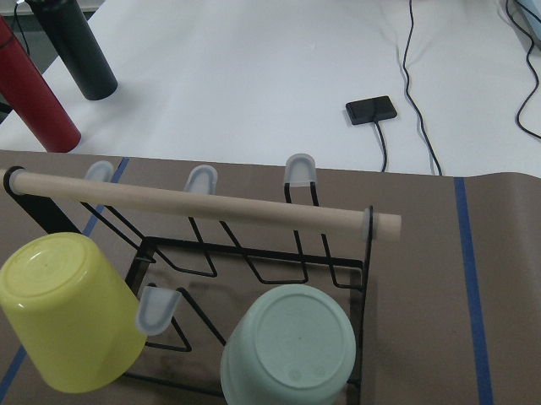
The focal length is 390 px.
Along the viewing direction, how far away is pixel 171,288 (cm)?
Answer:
39.3cm
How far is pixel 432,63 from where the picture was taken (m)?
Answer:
0.729m
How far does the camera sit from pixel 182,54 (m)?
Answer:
0.891m
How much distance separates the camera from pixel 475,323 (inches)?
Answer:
13.0in
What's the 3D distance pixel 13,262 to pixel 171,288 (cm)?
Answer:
17.4cm
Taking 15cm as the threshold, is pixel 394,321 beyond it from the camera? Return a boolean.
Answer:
true
